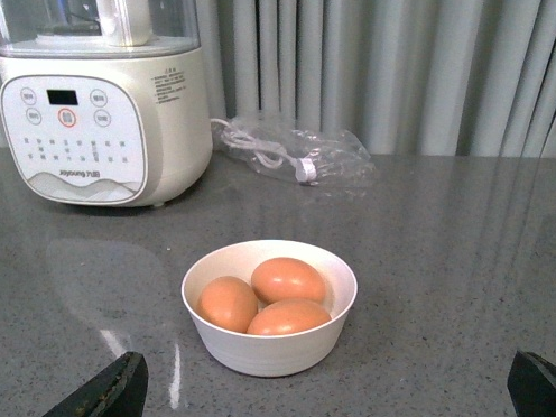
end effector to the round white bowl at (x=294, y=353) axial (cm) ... 13.1
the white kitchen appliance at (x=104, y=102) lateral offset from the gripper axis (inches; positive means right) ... -7.1
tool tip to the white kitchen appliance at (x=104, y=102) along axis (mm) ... 369
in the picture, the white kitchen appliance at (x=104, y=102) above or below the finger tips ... above
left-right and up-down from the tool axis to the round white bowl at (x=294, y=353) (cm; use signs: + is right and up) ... (-0.2, -11.2)
